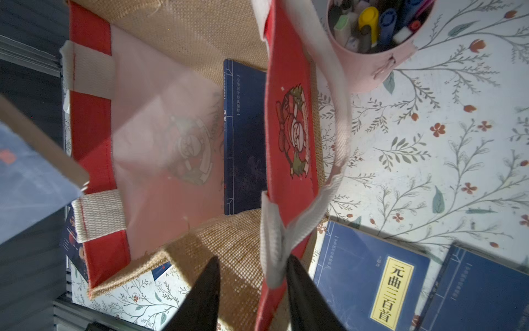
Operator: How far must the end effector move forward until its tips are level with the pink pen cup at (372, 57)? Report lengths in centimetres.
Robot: about 14.2 centimetres
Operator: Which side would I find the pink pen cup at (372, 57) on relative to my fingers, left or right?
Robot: right
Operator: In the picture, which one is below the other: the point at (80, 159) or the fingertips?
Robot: the fingertips
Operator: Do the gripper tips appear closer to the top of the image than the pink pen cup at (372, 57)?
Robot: no
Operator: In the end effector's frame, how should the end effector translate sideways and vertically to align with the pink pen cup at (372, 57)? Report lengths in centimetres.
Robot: right: 11.0 centimetres; up: 9.3 centimetres
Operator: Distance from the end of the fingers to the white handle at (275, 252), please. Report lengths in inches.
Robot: about 0.7 inches
